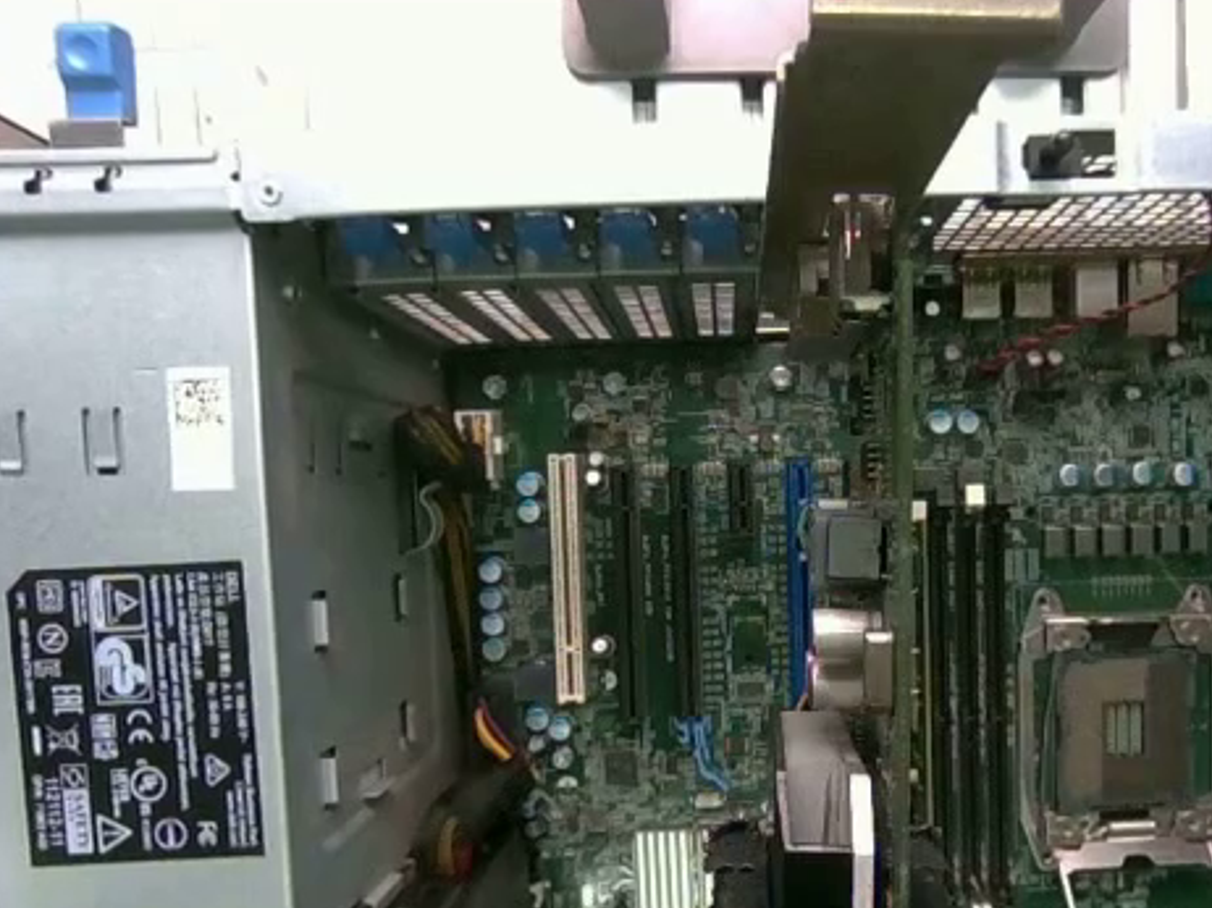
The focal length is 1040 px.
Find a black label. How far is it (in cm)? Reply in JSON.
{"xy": [137, 712], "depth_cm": 22.0}
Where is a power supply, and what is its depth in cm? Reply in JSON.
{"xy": [82, 368], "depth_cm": 21.6}
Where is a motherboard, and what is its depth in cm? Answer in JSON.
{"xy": [688, 602], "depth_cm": 36.7}
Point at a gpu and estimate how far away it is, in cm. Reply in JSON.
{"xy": [848, 888], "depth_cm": 11.6}
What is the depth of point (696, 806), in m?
0.370
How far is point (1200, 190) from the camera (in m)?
0.218
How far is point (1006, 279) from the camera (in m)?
0.352
